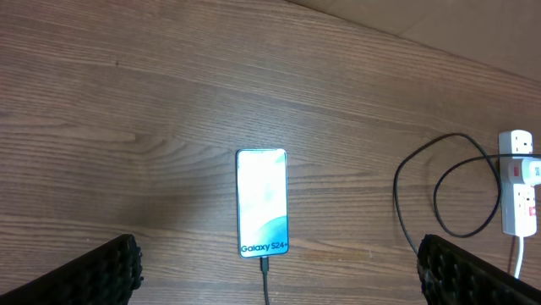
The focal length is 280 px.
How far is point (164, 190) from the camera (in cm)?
38.0
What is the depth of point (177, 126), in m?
0.39
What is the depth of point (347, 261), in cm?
45.1
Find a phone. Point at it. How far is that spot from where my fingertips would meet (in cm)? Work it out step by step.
Where the fingertips would meet: pixel (268, 250), depth ≈ 9.5 cm
Phone: pixel (262, 165), depth ≈ 41.1 cm
Forward = object depth - fingertip depth = 41.1 - 9.5 = 31.6 cm
Right of the fingertips ≈ -1.2 cm
Down from the fingertips ≈ -1.5 cm
Total distance = √(forward² + right² + down²) = √(31.6² + (-1.2)² + (-1.5)²) = 31.7 cm
